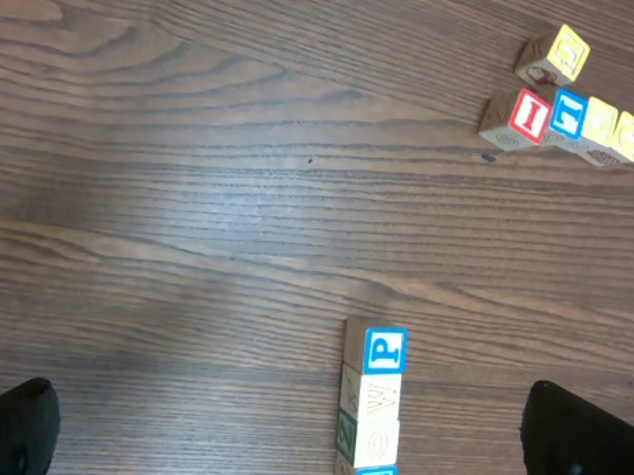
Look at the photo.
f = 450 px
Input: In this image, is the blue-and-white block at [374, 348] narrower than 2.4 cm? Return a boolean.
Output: false
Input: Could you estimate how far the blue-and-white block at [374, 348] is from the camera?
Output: The blue-and-white block at [374, 348] sits about 27.9 cm away.
